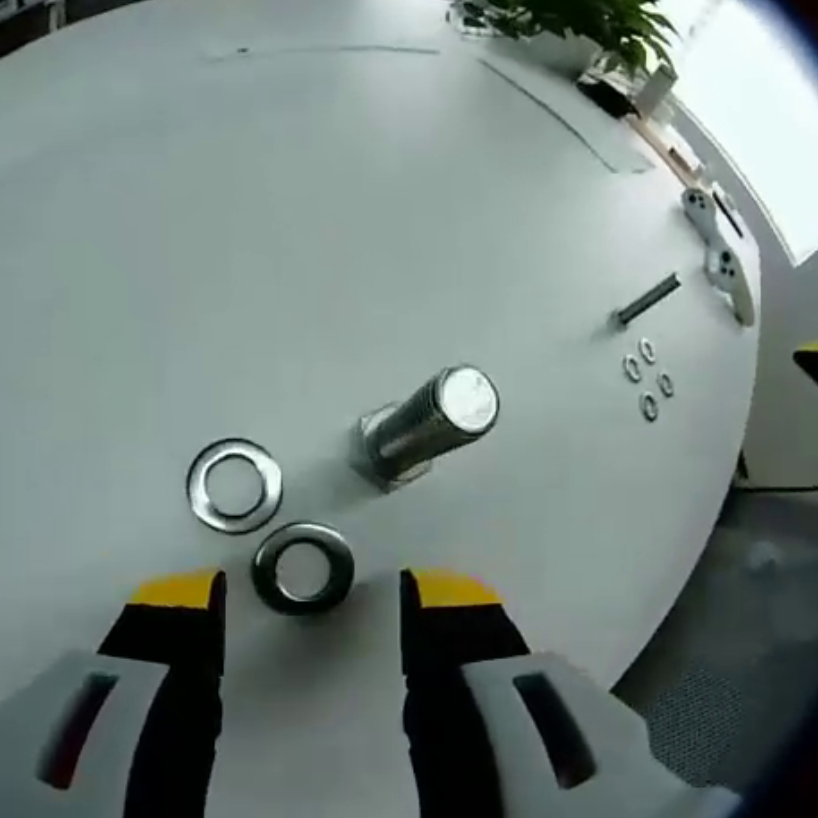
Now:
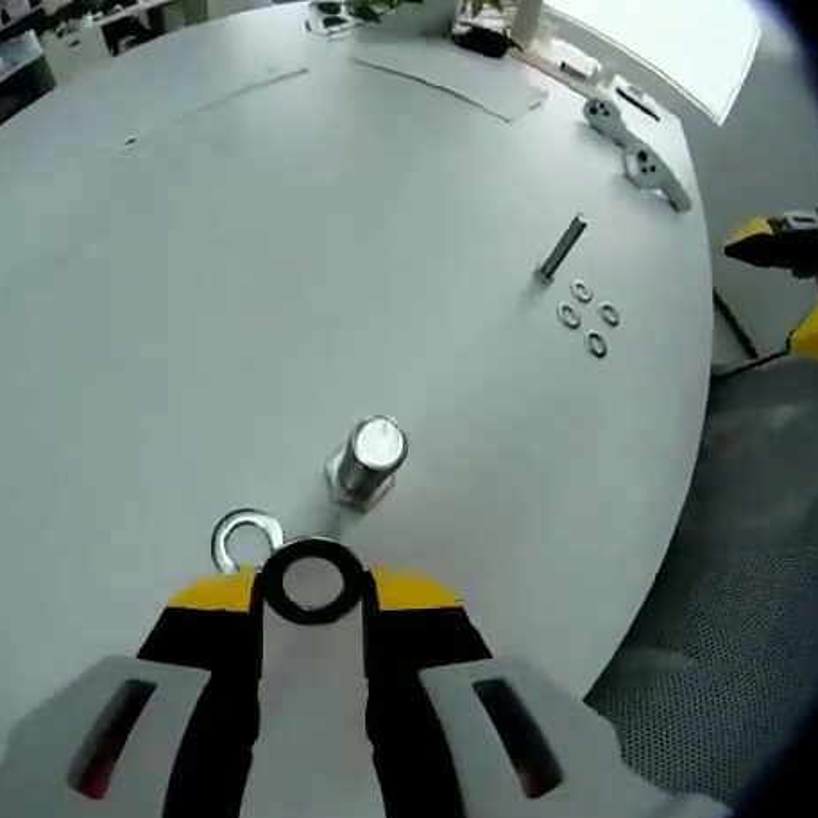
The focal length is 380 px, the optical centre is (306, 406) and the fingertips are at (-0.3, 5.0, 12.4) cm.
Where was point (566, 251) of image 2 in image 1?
[649, 304]
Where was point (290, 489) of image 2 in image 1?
[306, 436]
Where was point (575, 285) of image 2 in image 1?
[643, 343]
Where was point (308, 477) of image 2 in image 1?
[329, 432]
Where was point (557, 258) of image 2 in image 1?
[638, 308]
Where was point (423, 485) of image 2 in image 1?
[456, 482]
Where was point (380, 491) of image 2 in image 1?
[414, 472]
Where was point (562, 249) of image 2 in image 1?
[647, 301]
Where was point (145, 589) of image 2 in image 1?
[104, 506]
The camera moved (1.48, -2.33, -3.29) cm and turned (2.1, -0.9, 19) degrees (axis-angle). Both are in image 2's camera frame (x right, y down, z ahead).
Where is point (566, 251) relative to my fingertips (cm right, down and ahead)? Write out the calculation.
Match in image 1: (649, 304)
Lens distortion: too large to triangulate
Depth by eye ≈ 19.0 cm
Right of the camera ≈ 17.0 cm
Down from the camera ≈ -10.1 cm
Offset = (right, down, depth) − fingertips = (17.0, -10.1, 19.0) − (-0.3, 5.0, 12.4) = (17.3, -15.1, 6.6) cm
Would the fingertips close on that exact spot? no
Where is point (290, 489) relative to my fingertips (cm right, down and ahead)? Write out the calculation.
Match in image 1: (306, 436)
Lens distortion: small
With the camera's turn undone = (306, 436) rotated by (-2.1, 0.9, -19) degrees = (324, 447)
Shift in y = 447 − 489 = -42 px
Pixels from centre = 447 − 406 = 41 px
Depth = (focal length × move down − pixels from centre × move ahead) ÷ shift = (380 × (-2.33) − 41 × (-3.29)) ÷ (-42) = (-885.4 − (-134.89)) ÷ (-42) = -750.51 ÷ (-42) = 17.9 cm
Right of the camera = (x − centre x) × depth ÷ focal length = (290 − 306) × 17.9 ÷ 380 = -0.8 cm
Down from the camera = (y − centre y) × depth ÷ focal length = (489 − 406) × 17.9 ÷ 380 = 3.9 cm
Offset = (right, down, depth) − fingertips = (-0.8, 3.9, 17.9) − (-0.3, 5.0, 12.4) = (-0.5, -1.1, 5.5) cm
Would the fingertips close on that exact spot? no
